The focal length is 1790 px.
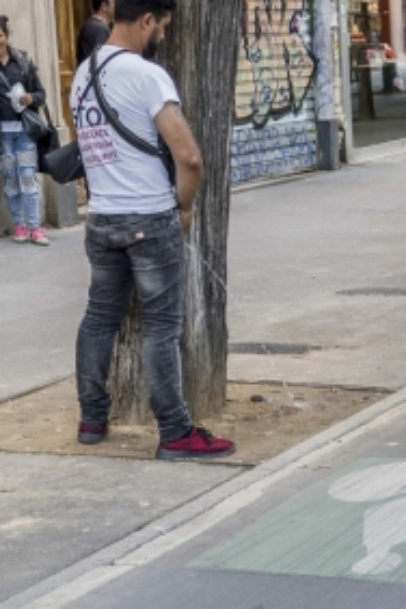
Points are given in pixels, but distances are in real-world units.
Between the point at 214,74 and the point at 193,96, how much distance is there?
0.15m

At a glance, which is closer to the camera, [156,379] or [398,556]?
[398,556]

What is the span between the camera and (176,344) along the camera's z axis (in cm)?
756

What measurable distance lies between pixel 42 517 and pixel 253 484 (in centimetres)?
88

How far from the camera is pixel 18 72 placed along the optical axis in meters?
15.0

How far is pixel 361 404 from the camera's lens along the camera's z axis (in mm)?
8491

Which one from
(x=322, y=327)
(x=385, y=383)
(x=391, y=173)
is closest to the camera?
(x=385, y=383)

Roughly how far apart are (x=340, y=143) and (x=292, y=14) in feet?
5.99

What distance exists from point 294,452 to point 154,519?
1080 mm

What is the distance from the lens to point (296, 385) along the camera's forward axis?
29.3ft

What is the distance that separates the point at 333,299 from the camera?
459 inches

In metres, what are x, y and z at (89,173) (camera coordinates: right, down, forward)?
(-0.47, -0.55, 7.51)

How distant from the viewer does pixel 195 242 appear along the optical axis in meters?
8.15

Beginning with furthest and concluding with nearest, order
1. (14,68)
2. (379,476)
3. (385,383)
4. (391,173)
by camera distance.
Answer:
1. (391,173)
2. (14,68)
3. (385,383)
4. (379,476)

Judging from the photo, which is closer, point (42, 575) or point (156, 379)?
point (42, 575)

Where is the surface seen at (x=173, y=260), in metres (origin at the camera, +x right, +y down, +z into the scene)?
(-0.12, -0.18, 7.48)

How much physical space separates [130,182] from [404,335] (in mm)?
3297

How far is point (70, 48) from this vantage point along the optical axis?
1765 centimetres

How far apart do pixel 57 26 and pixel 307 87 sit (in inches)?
208

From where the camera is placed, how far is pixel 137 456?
7.63m

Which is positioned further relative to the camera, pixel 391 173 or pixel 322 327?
pixel 391 173

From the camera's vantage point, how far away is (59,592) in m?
5.76

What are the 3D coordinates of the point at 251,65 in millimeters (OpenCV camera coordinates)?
(557, -2739, 20660)
